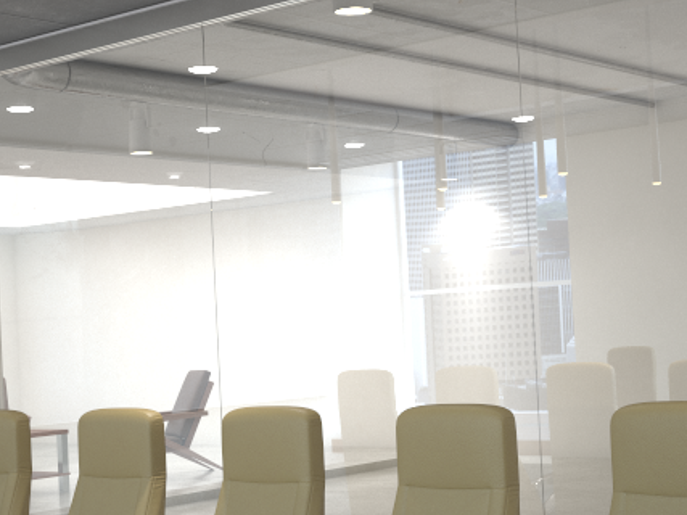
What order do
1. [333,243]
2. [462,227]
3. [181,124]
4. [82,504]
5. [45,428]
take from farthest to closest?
[45,428], [181,124], [333,243], [462,227], [82,504]

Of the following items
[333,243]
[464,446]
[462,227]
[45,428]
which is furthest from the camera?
[45,428]

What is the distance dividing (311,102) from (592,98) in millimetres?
1636

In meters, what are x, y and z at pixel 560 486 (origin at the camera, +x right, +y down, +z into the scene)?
(0.96, 1.02, 6.26)

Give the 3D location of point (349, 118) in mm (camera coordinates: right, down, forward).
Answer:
(34, -687, 7065)

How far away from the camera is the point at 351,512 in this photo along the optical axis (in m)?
7.04

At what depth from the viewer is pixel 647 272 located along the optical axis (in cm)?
599

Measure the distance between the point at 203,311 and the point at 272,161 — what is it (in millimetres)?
931

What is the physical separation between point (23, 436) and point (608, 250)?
8.48 ft

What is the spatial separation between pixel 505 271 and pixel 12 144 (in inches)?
145

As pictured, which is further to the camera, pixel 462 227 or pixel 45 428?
pixel 45 428

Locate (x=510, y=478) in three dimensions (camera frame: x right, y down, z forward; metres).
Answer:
(0.52, 0.68, 4.36)

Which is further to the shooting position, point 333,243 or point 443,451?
point 333,243

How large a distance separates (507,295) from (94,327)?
2866 millimetres

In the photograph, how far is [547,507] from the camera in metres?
6.30

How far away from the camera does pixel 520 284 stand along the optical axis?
6406mm

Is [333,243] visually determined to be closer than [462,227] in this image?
No

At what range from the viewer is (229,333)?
7594 mm

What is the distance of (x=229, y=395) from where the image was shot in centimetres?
759

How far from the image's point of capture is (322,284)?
717 cm

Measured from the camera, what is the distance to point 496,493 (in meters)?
4.35

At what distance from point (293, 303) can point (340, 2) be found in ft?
5.02

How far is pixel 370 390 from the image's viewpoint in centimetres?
696
